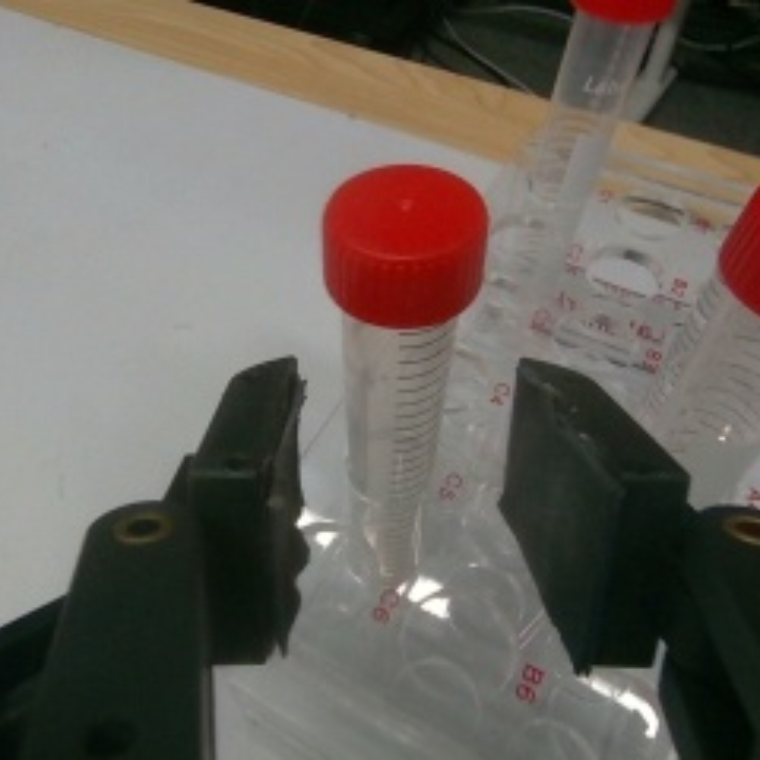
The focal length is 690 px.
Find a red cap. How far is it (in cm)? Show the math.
Position in the image: (406, 213)
Endpoints: (405, 166), (405, 327)
Size in pixels = 327 - 166 = 161 px
Real size ≈ 2.1 cm
Distance from the camera = focal length × real size / size in pixels = 690 × 2.1 / 161 = 9.0 cm
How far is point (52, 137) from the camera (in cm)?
32.3
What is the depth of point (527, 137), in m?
0.350
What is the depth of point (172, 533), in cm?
7.0
